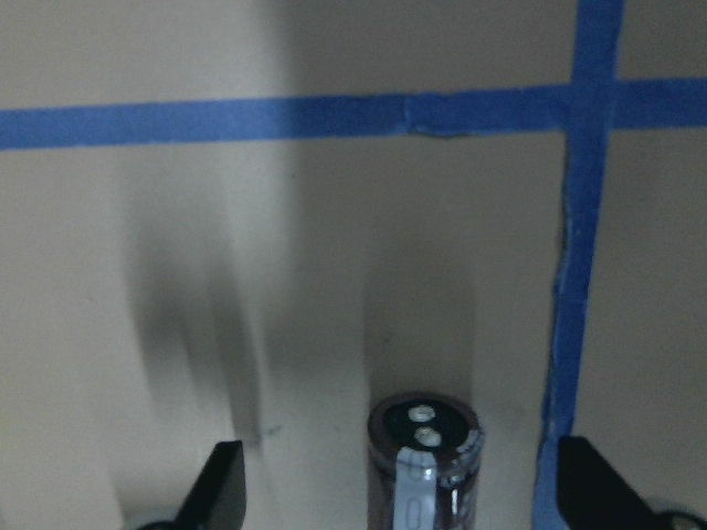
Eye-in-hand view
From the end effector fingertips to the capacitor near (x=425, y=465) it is 43 millimeters.
